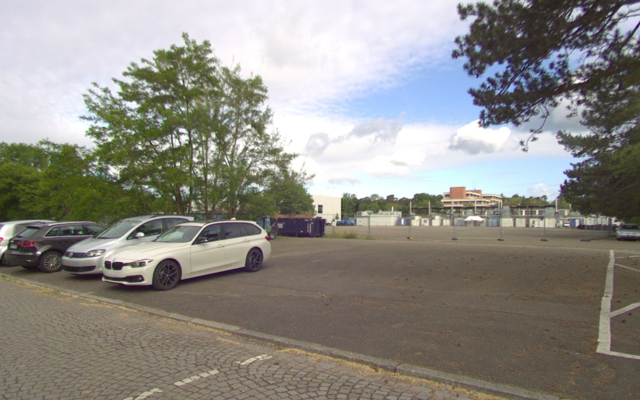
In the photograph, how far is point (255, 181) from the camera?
2346cm

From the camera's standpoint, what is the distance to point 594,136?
41.9 metres

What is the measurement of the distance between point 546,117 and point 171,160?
14450 millimetres

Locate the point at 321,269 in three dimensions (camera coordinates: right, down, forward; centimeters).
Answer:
(2, 197, 1160)

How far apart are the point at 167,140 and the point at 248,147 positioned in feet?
21.1

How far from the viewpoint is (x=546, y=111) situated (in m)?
10.6

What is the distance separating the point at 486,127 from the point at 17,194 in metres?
78.8

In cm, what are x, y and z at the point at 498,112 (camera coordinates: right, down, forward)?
(413, -197, 948)

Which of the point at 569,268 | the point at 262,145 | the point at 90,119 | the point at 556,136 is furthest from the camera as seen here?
the point at 556,136

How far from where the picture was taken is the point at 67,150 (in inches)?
690

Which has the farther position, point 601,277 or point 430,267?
point 430,267

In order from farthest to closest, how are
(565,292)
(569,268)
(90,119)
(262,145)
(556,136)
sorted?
(556,136)
(262,145)
(90,119)
(569,268)
(565,292)

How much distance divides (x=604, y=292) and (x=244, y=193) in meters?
18.7

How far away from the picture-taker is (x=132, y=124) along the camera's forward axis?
17152 mm

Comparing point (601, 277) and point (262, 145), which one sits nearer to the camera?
point (601, 277)

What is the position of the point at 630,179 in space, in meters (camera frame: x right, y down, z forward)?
(32.64, -2.03, 43.03)

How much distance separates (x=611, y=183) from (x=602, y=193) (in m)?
5.56

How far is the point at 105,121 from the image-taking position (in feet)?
53.7

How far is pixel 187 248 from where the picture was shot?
9069 mm

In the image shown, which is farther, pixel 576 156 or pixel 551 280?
pixel 576 156

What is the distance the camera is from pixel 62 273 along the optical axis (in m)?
9.98

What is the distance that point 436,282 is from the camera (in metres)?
9.05

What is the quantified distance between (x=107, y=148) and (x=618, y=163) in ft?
139
